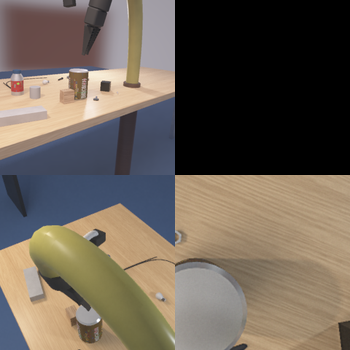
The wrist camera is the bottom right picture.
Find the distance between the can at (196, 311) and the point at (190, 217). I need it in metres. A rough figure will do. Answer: 0.13
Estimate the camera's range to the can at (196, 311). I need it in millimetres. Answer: 219
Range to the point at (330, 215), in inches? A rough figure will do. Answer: 14
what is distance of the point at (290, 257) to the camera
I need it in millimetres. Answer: 347
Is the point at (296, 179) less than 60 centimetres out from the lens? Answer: Yes
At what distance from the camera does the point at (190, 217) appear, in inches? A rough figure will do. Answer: 13
